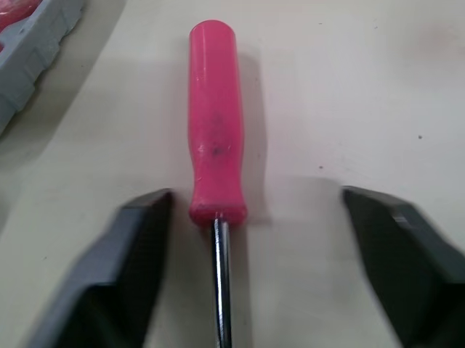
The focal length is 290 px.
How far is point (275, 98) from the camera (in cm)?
11.6
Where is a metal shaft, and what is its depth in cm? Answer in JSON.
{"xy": [221, 291], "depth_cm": 7.9}
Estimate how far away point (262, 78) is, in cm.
12.0
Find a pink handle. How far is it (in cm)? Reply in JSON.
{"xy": [216, 123], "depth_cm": 9.7}
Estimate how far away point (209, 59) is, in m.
0.109
